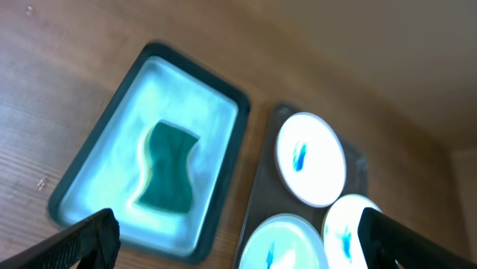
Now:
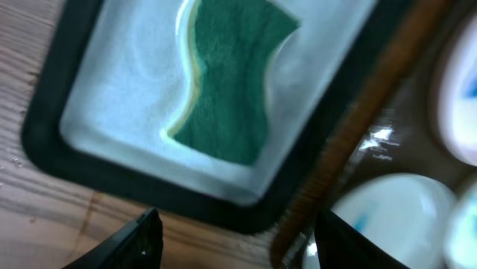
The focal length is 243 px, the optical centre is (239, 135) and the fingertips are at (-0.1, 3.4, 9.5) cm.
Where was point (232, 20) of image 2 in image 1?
[168, 139]
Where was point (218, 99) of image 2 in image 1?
[163, 176]
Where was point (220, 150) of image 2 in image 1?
[167, 203]
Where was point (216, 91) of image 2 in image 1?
[162, 172]
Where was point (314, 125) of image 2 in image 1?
[218, 191]
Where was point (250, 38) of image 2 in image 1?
[177, 146]
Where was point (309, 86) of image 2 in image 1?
[211, 171]
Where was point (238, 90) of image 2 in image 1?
[173, 171]
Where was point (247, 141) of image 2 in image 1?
[181, 198]
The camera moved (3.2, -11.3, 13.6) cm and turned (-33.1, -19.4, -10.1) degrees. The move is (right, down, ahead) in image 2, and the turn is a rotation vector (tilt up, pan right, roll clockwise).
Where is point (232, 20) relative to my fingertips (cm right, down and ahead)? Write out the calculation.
In image 1: (168, 139)
Lens distortion: small
Corrected for the turn = (168, 139) rotated by (33.1, 19.4, 10.1) degrees = (264, -23)
Shift in y = -23 − 20 = -43 px
Pixels from centre = -23 − 135 = -158 px
Depth = (focal length × move down − pixels from centre × move ahead) / shift = (243 × (-11.3) − (-158) × 13.6) / (-43) = (-2745.9 − (-2148.8)) / (-43) = -597.1 / (-43) = 13.9 cm
Right of the camera = (x − centre x) × depth / focal length = (232 − 239) × 13.9 / 243 = -0.4 cm
Down from the camera = (y − centre y) × depth / focal length = (20 − 135) × 13.9 / 243 = -6.6 cm
Offset = (right, down, depth) − fingertips = (-0.4, -6.6, 13.9) − (-0.1, 3.4, 9.5) = (-0.3, -10.0, 4.4) cm
Would closing now pinch that exact spot? no
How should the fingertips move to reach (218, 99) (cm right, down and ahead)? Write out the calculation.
In image 1: (163, 176)
Lens distortion: small
Corrected for the turn = (163, 176) rotated by (33.1, 19.4, 10.1) degrees = (254, 23)
Shift in y = 23 − 99 = -76 px
Pixels from centre = 23 − 135 = -112 px
Depth = (focal length × move down − pixels from centre × move ahead) / shift = (243 × (-11.3) − (-112) × 13.6) / (-76) = (-2745.9 − (-1523.2)) / (-76) = -1222.7 / (-76) = 16.1 cm
Right of the camera = (x − centre x) × depth / focal length = (218 − 239) × 16.1 / 243 = -1.4 cm
Down from the camera = (y − centre y) × depth / focal length = (99 − 135) × 16.1 / 243 = -2.4 cm
Offset = (right, down, depth) − fingertips = (-1.4, -2.4, 16.1) − (-0.1, 3.4, 9.5) = (-1.3, -5.8, 6.6) cm
Would closing now pinch that exact spot? no
